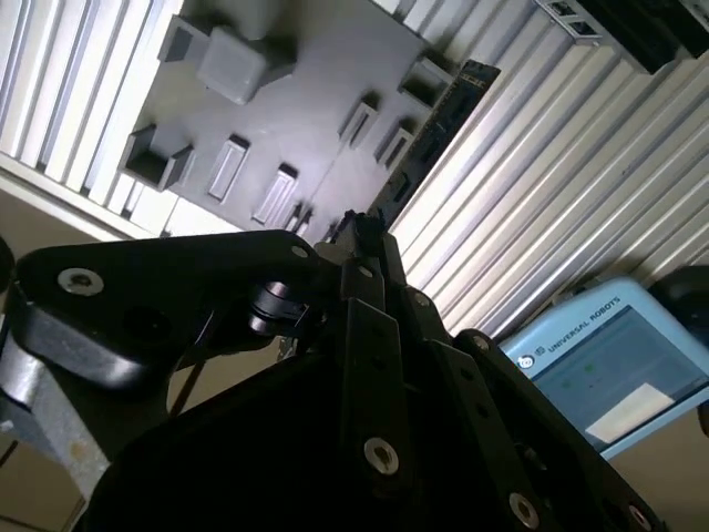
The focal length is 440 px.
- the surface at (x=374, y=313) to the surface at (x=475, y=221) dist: 332 mm
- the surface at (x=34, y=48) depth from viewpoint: 344 mm
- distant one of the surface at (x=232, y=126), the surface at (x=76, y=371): The surface at (x=232, y=126)
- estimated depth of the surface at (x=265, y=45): 314 mm
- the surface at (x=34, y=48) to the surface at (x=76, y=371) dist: 396 mm
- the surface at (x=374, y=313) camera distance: 97 mm
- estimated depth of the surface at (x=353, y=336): 86 mm
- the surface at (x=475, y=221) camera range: 407 mm
